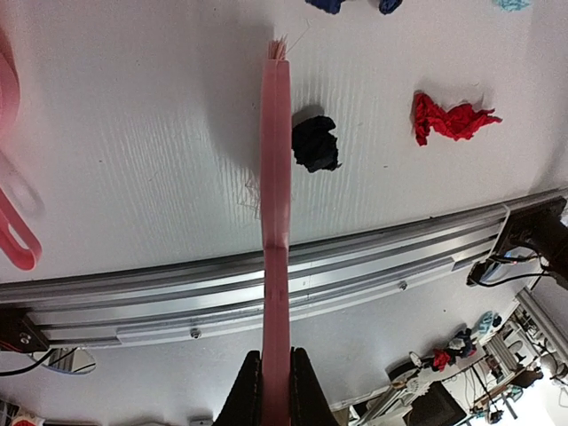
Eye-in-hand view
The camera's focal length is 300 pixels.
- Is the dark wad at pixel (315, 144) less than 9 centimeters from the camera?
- no
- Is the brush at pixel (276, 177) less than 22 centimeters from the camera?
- yes
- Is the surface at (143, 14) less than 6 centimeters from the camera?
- no
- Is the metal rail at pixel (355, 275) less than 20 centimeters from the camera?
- no
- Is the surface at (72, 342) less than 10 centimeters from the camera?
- no
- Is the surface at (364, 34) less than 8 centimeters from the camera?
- no
